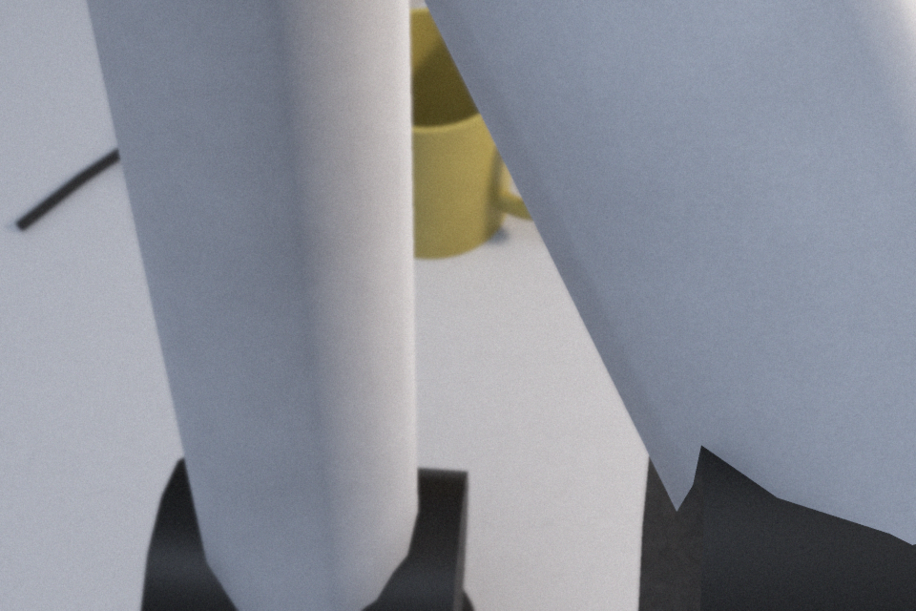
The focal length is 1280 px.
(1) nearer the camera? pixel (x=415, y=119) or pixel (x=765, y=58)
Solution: Pixel (x=765, y=58) is closer.
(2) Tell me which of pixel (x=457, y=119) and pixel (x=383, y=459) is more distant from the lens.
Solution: Pixel (x=457, y=119) is the more distant one.
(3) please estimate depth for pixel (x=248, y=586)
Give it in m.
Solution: It's about 0.369 m away.
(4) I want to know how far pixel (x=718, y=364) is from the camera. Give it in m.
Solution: Estimated at 0.177 m.
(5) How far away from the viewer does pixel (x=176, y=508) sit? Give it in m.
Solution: Roughly 0.394 m.
